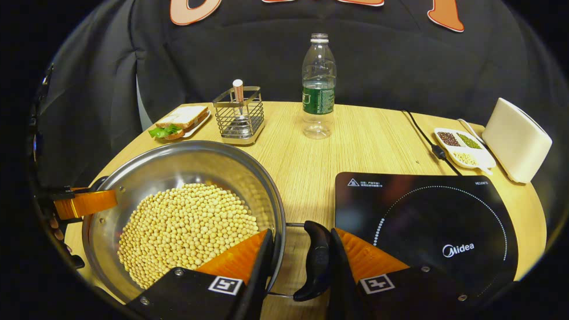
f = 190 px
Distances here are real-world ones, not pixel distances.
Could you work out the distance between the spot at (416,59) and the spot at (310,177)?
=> 50.0 cm.
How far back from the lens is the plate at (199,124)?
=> 42.3 cm.
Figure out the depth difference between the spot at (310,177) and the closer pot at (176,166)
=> 4.9 cm.
